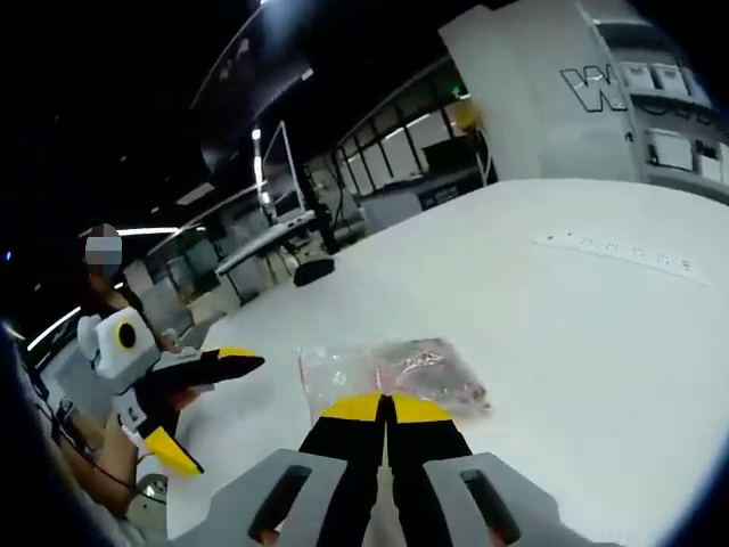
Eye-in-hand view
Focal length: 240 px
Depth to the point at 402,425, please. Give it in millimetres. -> Approximately 78 mm.
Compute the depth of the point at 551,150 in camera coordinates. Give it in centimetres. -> Approximately 75.6 cm.
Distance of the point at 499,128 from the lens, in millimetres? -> Approximately 1885 mm.
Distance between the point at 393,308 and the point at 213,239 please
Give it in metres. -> Approximately 3.683 m.
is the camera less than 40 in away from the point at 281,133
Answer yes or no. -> Yes.
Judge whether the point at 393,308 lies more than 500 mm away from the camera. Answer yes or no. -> No.
